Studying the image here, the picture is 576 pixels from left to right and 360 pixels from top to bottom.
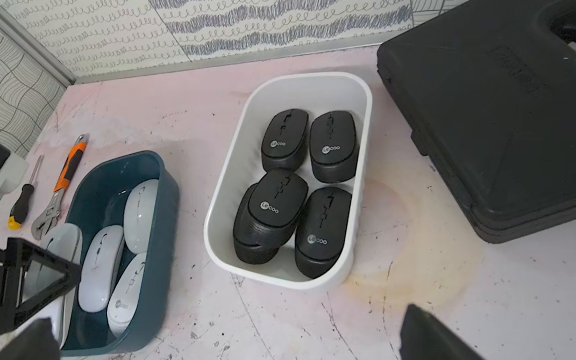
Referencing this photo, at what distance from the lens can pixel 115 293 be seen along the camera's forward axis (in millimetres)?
449

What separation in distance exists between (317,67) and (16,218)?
23.18 inches

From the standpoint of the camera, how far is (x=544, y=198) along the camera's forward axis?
32.7 cm

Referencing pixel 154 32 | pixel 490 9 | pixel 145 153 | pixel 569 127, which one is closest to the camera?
pixel 569 127

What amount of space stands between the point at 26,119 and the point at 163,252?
596mm

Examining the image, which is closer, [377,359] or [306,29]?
[377,359]

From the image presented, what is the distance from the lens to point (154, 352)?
1.421 feet

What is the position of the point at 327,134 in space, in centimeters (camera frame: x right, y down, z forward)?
(4.5, -5.4, 45.5)

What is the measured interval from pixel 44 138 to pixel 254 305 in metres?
0.627

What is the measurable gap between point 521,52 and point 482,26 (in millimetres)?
50

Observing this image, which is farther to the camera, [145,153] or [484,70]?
[145,153]

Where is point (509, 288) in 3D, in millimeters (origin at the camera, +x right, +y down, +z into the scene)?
(186, 83, 365)

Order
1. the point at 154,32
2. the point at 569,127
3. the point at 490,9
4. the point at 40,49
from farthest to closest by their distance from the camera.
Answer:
1. the point at 40,49
2. the point at 154,32
3. the point at 490,9
4. the point at 569,127

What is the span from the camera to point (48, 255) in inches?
11.93

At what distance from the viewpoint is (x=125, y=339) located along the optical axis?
0.388m

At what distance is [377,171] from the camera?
17.74 inches

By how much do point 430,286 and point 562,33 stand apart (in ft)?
0.912

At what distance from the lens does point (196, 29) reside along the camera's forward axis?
24.45 inches

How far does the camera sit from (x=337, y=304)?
0.398 metres

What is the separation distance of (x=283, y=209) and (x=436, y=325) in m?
0.314

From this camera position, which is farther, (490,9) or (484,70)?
(490,9)

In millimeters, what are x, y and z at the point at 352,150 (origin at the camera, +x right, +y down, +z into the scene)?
(70, -35, 435)

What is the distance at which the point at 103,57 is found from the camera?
0.740 m
